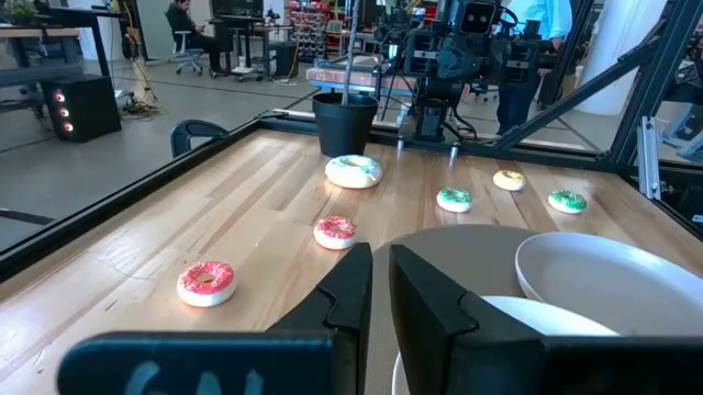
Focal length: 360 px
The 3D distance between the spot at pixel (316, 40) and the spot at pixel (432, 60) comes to 4.482 metres.
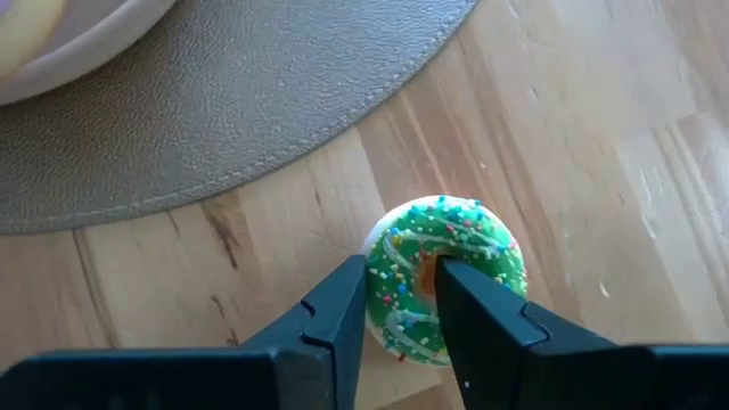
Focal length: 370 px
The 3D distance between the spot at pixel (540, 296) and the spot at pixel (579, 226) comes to 0.027 metres.
